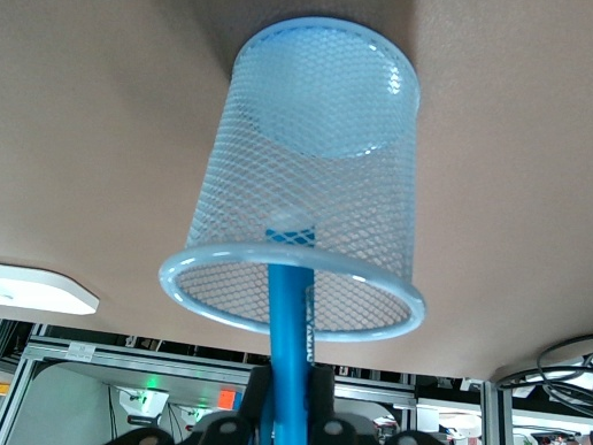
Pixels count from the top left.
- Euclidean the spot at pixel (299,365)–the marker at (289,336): 1.1 cm
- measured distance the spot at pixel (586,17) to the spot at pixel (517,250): 18.5 cm
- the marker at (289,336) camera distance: 14.0 cm
